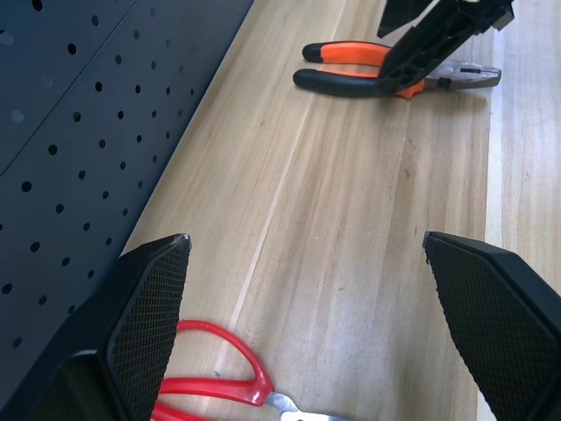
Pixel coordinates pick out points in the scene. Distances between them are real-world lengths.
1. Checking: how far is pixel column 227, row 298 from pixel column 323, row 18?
0.276 m
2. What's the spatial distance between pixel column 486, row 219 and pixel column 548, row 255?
0.038 m
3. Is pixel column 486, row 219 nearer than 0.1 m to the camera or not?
No
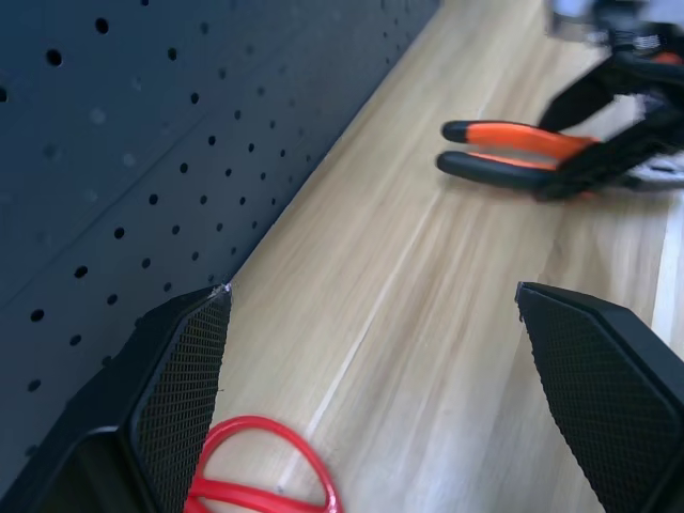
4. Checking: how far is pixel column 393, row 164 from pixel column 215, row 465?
0.230 m
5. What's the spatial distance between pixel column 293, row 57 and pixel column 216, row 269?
0.140 m
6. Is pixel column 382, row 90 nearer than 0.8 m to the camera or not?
Yes
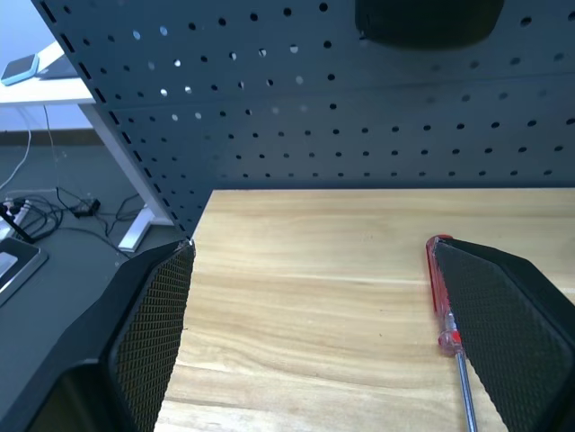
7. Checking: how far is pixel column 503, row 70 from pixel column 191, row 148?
0.278 m
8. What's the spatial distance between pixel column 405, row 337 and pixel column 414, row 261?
0.066 m
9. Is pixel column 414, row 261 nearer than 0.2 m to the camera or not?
No
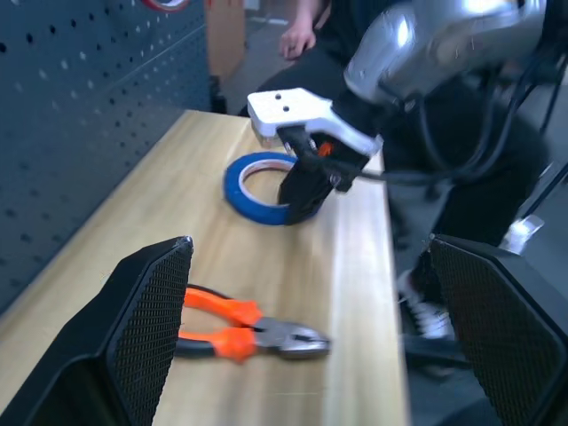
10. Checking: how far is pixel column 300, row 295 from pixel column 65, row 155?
0.225 m
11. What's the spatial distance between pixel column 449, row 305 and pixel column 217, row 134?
0.425 m
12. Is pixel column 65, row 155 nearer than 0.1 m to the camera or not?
No
